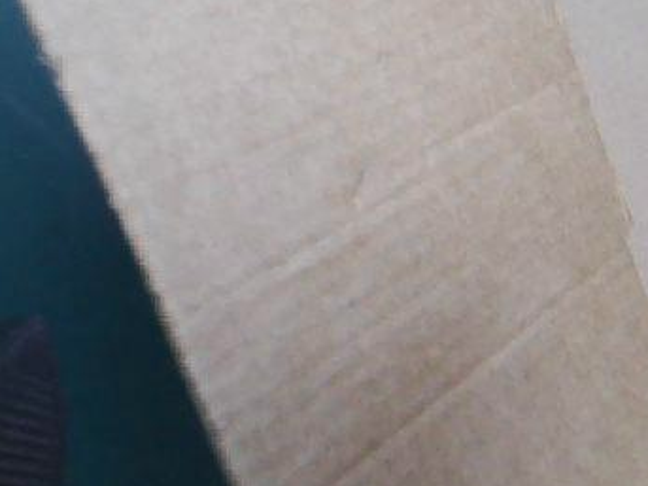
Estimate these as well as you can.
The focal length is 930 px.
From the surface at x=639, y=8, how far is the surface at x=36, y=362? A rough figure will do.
0.18 m
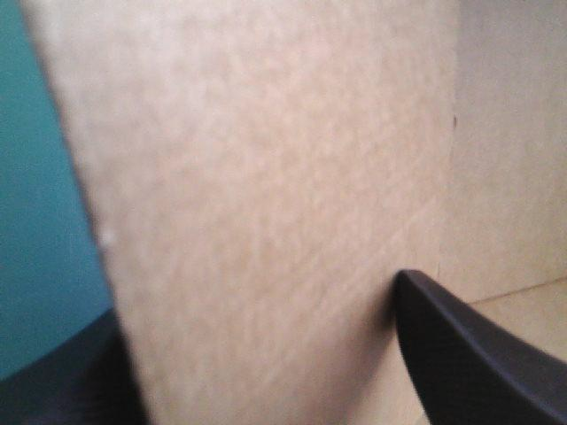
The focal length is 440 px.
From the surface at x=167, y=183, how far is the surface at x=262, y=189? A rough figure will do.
0.02 m
